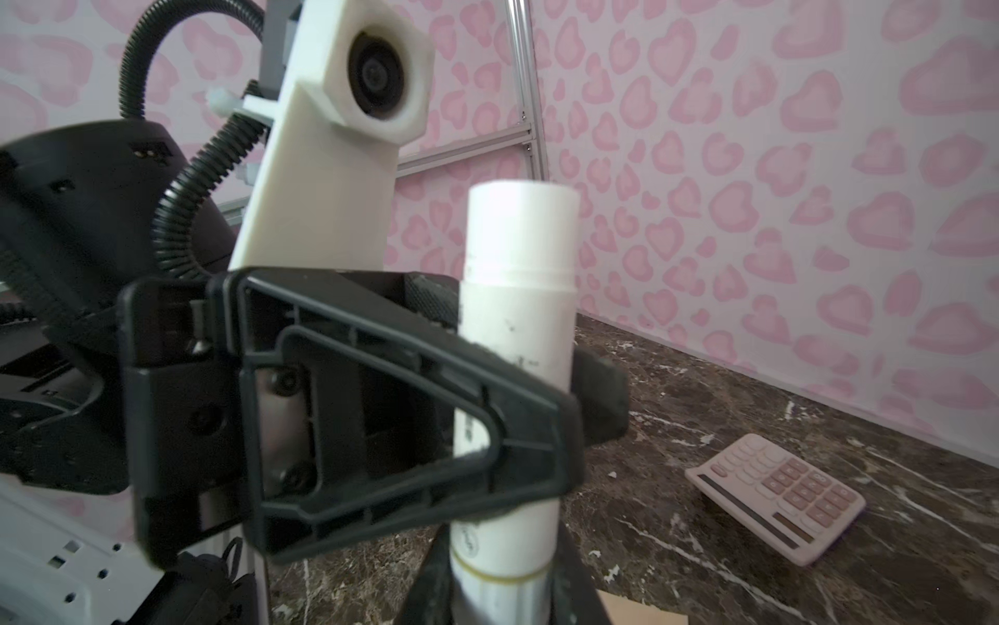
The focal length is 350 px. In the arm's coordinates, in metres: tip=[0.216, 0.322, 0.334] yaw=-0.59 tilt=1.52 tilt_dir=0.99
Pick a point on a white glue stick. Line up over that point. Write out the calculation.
White glue stick: at (518, 285)
Where the gripper would land: (492, 513)
Offset right in the picture ≈ 0.019 m
Offset up in the picture ≈ 0.003 m
Picture right, in the arm's axes = (cos(yaw), sin(yaw)) = (cos(-0.59), sin(-0.59)) = (0.831, -0.556)
Picture up, in the arm's axes = (-sin(yaw), cos(yaw)) = (0.556, 0.831)
Move = offset right × picture right + offset up × picture up = 0.019 × (0.831, -0.556) + 0.003 × (0.556, 0.831) = (0.017, -0.008) m
Target = tip + move = (0.216, 0.322) + (0.017, -0.008) = (0.233, 0.314) m
Length of the move = √(0.017² + (-0.008)²) = 0.019 m
Lined up to begin with (within 0.02 m)? 0.019 < 0.02, so yes
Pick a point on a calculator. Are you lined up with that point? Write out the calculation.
Calculator: at (796, 506)
Where the gripper would land: (492, 513)
Offset right in the picture ≈ 0.256 m
Offset up in the picture ≈ 0.164 m
Picture right, in the arm's axes = (cos(yaw), sin(yaw)) = (cos(-0.59), sin(-0.59)) = (0.831, -0.556)
Picture up, in the arm's axes = (-sin(yaw), cos(yaw)) = (0.556, 0.831)
Move = offset right × picture right + offset up × picture up = 0.256 × (0.831, -0.556) + 0.164 × (0.556, 0.831) = (0.304, -0.006) m
Target = tip + move = (0.216, 0.322) + (0.304, -0.006) = (0.520, 0.316) m
Length of the move = √(0.304² + (-0.006)²) = 0.304 m
Lined up (within 0.02 m)? 0.304 ≥ 0.02, so no
